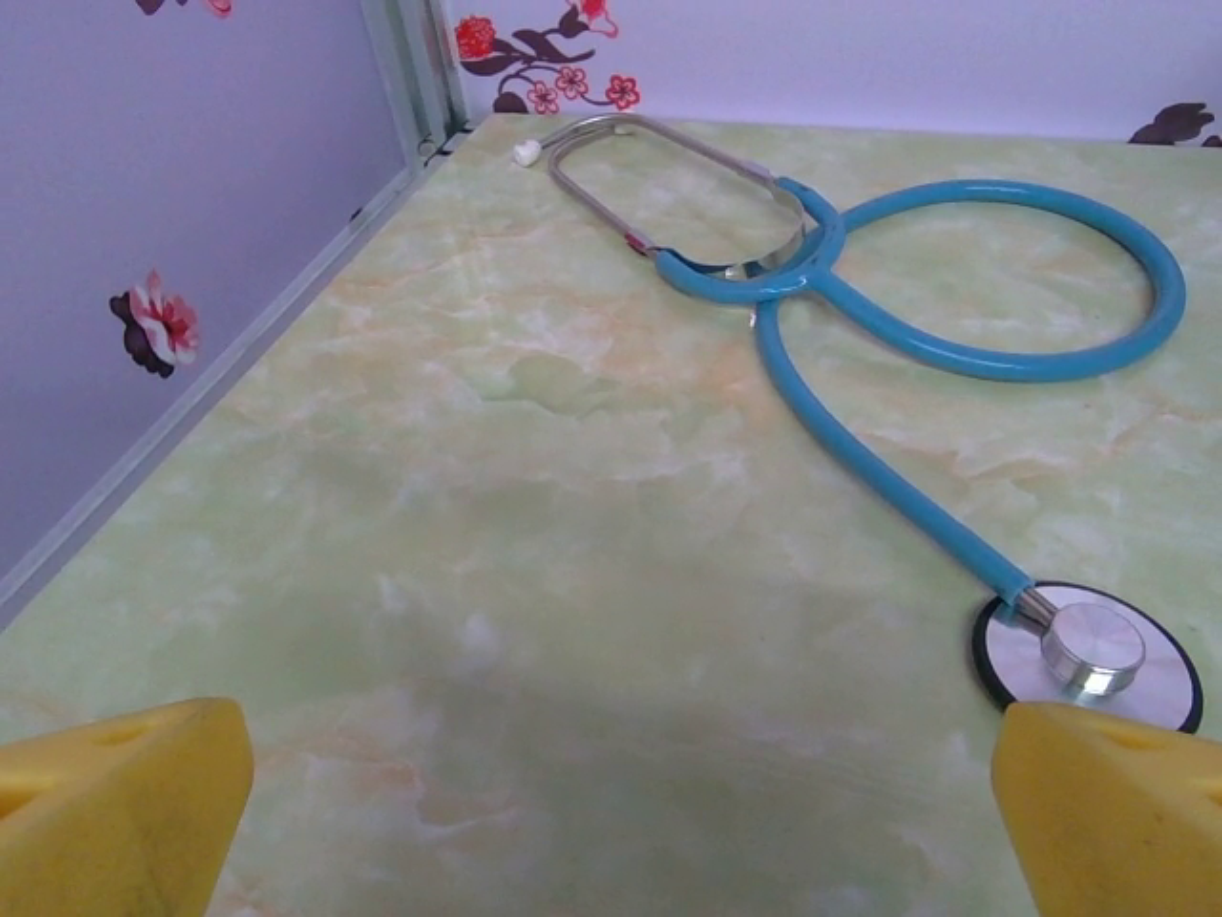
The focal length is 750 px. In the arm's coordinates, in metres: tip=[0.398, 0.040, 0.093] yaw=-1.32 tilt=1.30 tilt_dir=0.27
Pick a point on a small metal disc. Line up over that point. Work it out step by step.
Small metal disc: pixel (1020, 667)
Spot straight below the gripper: (644, 883)
Offset right in the image: about 0.087 m
Offset up in the image: about 0.043 m
Image right, in the arm's axes = (cos(yaw), sin(yaw)) = (cos(-1.32), sin(-1.32)) = (0.248, -0.969)
Image up, in the arm's axes = (-sin(yaw), cos(yaw)) = (0.969, 0.248)
Move = offset right * image right + offset up * image up = 0.087 * (0.248, -0.969) + 0.043 * (0.969, 0.248) = (0.063, -0.074) m
Goal = tip + move = (0.398, 0.040) + (0.063, -0.074) = (0.461, -0.034) m
Length of the move = sqrt(0.063^2 + (-0.074)^2) = 0.097 m
Lined up before moving (within 0.02 m)? 0.097 >= 0.02, so no
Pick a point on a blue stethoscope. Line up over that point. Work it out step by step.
Blue stethoscope: pixel (1051, 640)
Spot straight below the gripper: (644, 883)
Offset right in the image: about 0.093 m
Offset up in the image: about 0.046 m
Image right, in the arm's axes = (cos(yaw), sin(yaw)) = (cos(-1.32), sin(-1.32)) = (0.248, -0.969)
Image up, in the arm's axes = (-sin(yaw), cos(yaw)) = (0.969, 0.248)
Move = offset right * image right + offset up * image up = 0.093 * (0.248, -0.969) + 0.046 * (0.969, 0.248) = (0.068, -0.079) m
Goal = tip + move = (0.398, 0.040) + (0.068, -0.079) = (0.466, -0.039) m
Length of the move = sqrt(0.068^2 + (-0.079)^2) = 0.104 m
Lined up before moving (within 0.02 m)? 0.104 >= 0.02, so no
